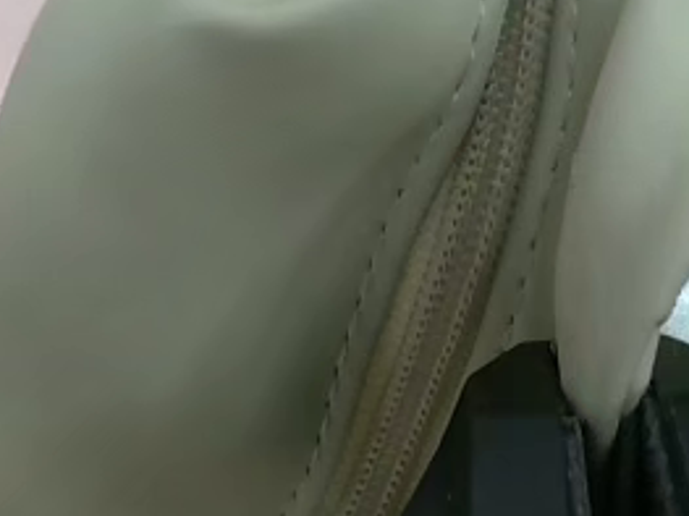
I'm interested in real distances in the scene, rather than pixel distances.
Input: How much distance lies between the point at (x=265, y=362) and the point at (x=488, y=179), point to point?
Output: 0.028 metres
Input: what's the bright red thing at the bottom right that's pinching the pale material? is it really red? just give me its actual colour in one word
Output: black
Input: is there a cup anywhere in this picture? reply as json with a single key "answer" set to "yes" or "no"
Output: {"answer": "no"}
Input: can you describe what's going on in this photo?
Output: it's a close-up of a smooth, pale grey-green item, maybe a bag, with a zipper running diagonally across it and stitching along both sides. at the bottom right, dark gripper fingers are around a pale, strap-like piece of material. a bit of pink shows in the top left corner.
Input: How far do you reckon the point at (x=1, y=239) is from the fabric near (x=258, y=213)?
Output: 0.024 metres
